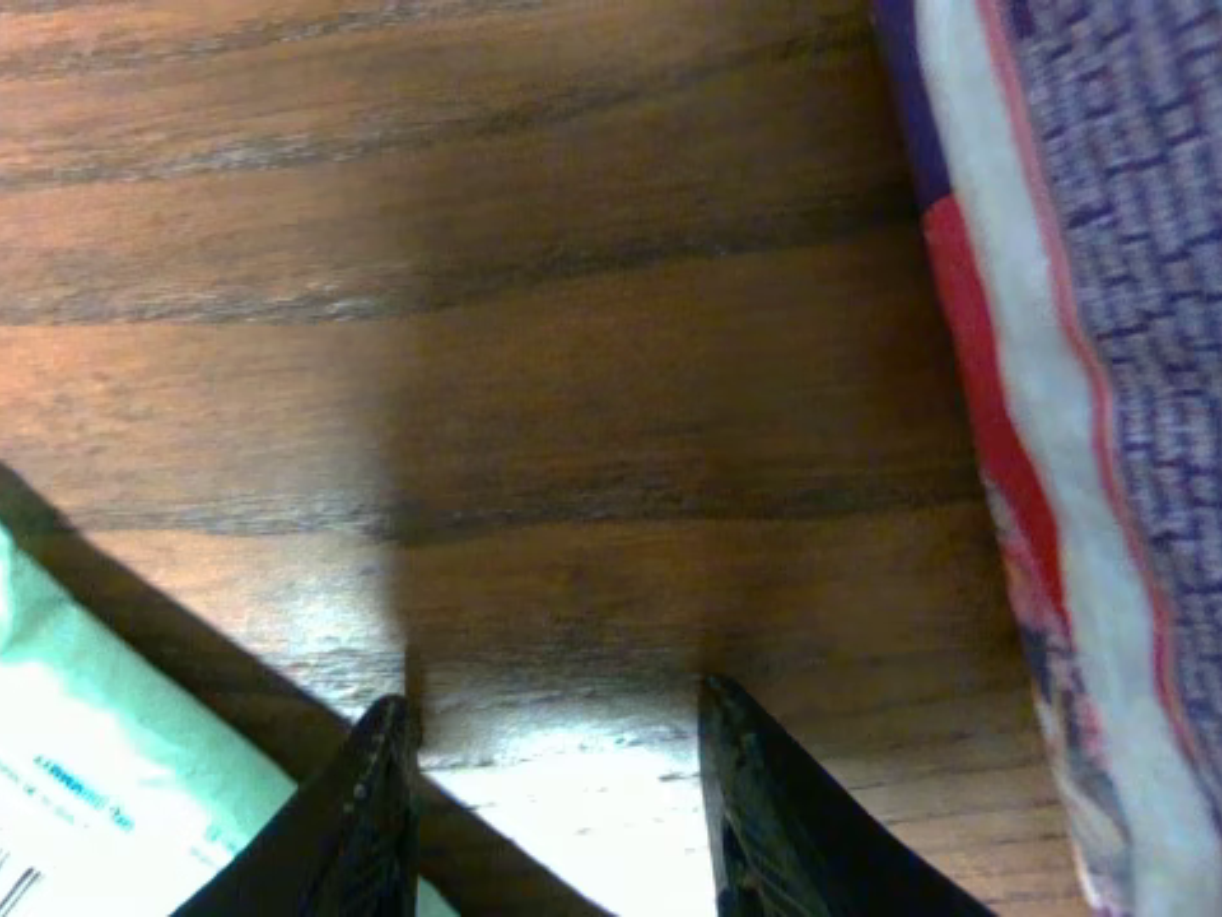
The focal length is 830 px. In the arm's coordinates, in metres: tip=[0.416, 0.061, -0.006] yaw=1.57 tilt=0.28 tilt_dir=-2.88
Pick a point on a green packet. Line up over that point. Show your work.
Green packet: pixel (29, 785)
Spot straight below the gripper: (537, 734)
Gap right in the image ≈ -0.055 m
Gap up in the image ≈ -0.002 m
Image right, in the arm's axes = (cos(yaw), sin(yaw)) = (cos(1.57), sin(1.57)) = (0.001, 1.000)
Image up, in the arm's axes = (-sin(yaw), cos(yaw)) = (-1.000, 0.001)
Move = gap right × image right + gap up × image up = -0.055 × (0.001, 1.000) + (-0.002) × (-1.000, 0.001) = (0.002, -0.055) m
New position = tip + move = (0.416, 0.061) + (0.002, -0.055) = (0.418, 0.006) m
Length of the move = √(0.002² + (-0.055)²) = 0.055 m
Already lined up (within 0.02 m)? 0.055 ≥ 0.02, so no
